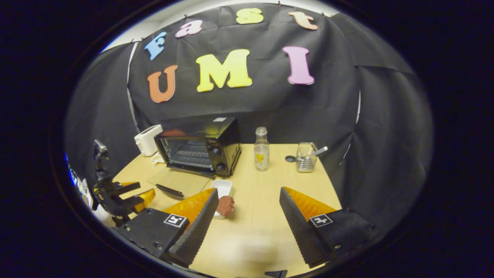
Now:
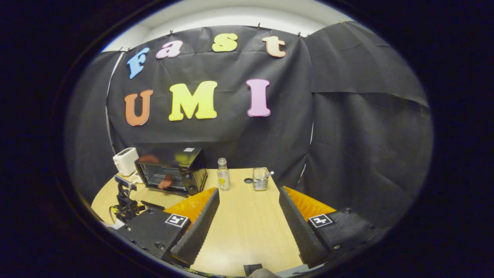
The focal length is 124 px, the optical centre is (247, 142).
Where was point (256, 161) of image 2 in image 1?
[299, 136]
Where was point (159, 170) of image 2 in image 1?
[185, 146]
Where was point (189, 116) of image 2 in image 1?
[220, 85]
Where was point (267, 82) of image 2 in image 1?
[306, 50]
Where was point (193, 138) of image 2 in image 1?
[225, 109]
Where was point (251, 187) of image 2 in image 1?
[294, 167]
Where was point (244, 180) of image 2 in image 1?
[286, 159]
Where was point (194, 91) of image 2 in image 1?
[224, 60]
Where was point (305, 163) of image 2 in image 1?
[350, 143]
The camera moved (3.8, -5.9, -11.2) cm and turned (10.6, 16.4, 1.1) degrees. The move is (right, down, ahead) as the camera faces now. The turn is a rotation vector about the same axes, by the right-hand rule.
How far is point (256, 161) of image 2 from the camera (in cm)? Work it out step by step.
Match in image 1: (299, 136)
Lens distortion: small
With the camera's turn undone = (299, 136) rotated by (-10.6, -16.4, -1.1) degrees = (261, 158)
Parallax in x = 261 - 256 = 5 px, too small to triangulate
Estimated depth: about 93.2 cm
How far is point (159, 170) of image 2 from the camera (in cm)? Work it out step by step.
Match in image 1: (185, 146)
Lens distortion: too large to triangulate
Estimated depth: about 58.0 cm
